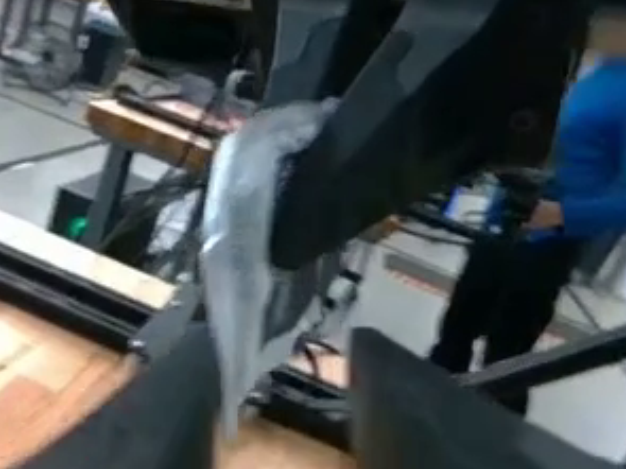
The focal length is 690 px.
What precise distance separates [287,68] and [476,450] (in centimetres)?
8.9

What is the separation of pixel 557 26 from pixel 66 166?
12.546ft

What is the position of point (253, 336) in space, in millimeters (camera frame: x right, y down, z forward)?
(-10, 16, 110)

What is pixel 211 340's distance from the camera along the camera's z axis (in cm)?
9.9

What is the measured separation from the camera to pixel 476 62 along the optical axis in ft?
0.46

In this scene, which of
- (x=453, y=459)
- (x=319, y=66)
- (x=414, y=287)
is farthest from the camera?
(x=414, y=287)

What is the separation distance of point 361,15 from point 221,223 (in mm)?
72

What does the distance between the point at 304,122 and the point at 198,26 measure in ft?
0.33

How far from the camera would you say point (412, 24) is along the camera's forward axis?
13.8cm

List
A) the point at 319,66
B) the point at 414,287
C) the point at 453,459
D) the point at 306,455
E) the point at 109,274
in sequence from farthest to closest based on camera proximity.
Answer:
the point at 414,287 → the point at 109,274 → the point at 306,455 → the point at 319,66 → the point at 453,459

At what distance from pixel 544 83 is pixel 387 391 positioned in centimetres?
9.1

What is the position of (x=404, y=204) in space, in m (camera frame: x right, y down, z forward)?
(0.018, -0.006, 0.141)

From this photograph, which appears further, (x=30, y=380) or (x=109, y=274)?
(x=109, y=274)

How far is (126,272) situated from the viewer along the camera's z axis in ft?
2.47

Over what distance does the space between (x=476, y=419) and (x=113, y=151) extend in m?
1.65

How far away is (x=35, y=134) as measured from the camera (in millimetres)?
4093

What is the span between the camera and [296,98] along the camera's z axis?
13.1cm

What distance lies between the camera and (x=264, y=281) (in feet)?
0.37

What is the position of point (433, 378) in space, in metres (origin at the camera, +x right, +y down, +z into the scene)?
(0.015, 0.018, 0.087)

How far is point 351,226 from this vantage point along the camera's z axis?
0.13 metres

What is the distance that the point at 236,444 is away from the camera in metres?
0.53

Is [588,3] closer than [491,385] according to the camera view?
Yes

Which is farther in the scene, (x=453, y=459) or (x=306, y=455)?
(x=306, y=455)
